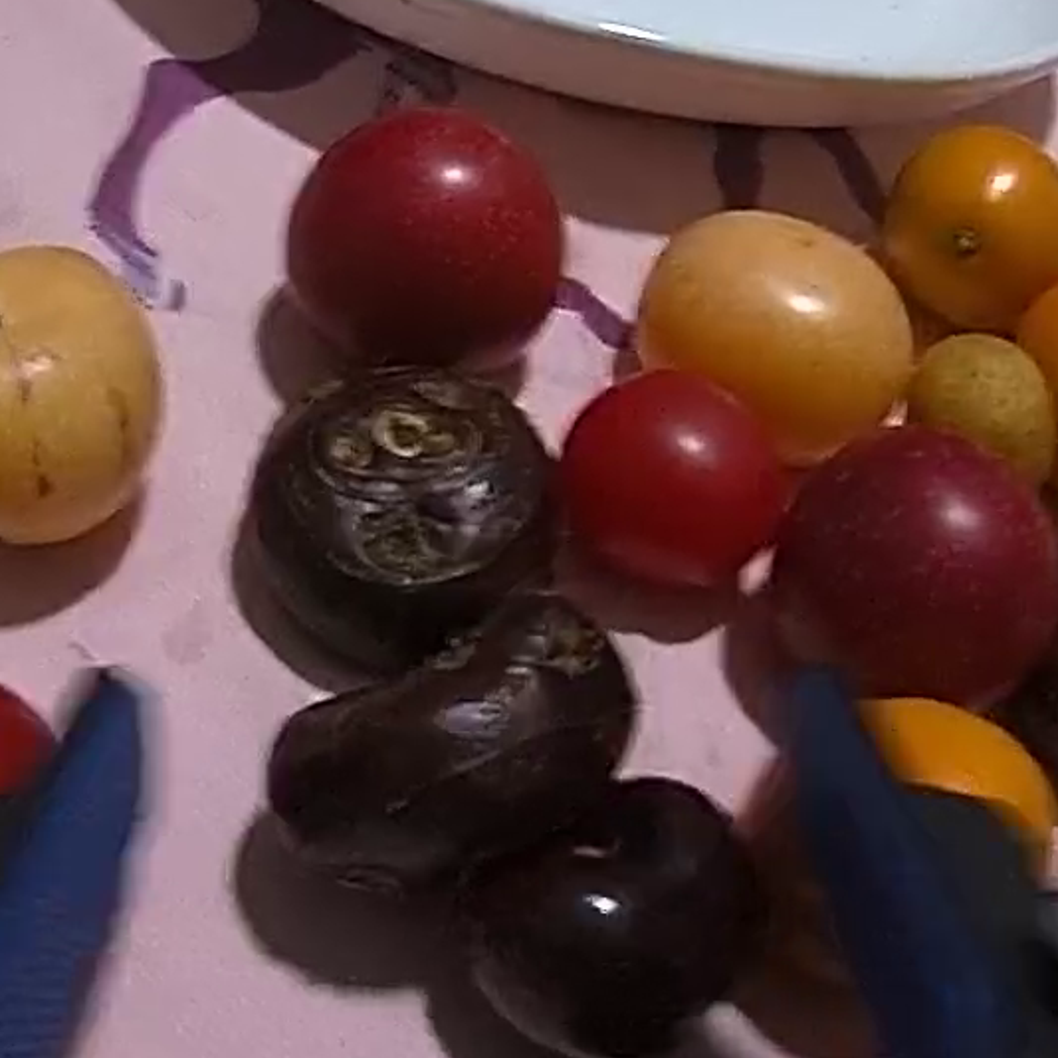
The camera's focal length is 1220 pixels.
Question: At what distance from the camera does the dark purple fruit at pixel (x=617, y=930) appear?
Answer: About 11.2 centimetres.

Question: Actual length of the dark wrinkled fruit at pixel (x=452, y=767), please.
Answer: About 3.8 centimetres.

